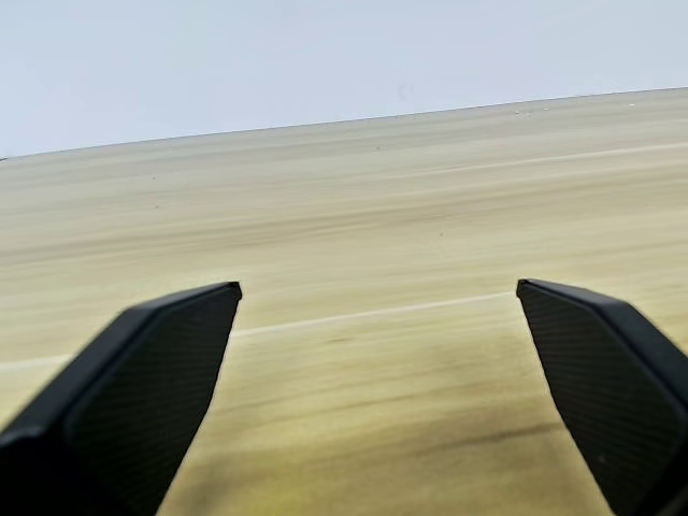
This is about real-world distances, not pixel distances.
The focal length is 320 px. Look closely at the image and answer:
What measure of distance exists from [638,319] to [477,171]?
0.796ft

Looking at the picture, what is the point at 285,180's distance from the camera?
0.299 m

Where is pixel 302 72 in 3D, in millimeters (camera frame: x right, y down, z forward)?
(-65, -279, 450)

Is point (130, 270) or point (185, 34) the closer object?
point (130, 270)

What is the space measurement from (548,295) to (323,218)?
166 mm

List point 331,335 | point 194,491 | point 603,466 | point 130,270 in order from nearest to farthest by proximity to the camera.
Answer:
1. point 603,466
2. point 194,491
3. point 331,335
4. point 130,270

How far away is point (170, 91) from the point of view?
44.7cm

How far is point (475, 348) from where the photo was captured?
123 millimetres

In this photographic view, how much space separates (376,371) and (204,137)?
0.499 m

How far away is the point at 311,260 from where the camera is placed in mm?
184

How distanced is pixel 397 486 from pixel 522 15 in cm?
59.1

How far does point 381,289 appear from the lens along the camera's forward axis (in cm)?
15.7

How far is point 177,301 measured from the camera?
0.233 ft

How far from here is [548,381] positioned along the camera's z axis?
0.082 metres

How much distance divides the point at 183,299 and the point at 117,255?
178 mm

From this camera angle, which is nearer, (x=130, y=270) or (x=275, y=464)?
(x=275, y=464)

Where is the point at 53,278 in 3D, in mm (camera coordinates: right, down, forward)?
(-179, 2, 196)

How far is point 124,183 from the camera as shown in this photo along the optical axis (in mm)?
338

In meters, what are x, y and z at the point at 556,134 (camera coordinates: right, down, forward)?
(0.222, -0.151, 0.351)

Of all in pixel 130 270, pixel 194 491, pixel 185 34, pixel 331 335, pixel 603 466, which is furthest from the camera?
pixel 185 34

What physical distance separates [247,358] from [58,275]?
6.20 inches

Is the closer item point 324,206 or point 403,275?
point 403,275

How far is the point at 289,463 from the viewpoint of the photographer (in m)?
0.095
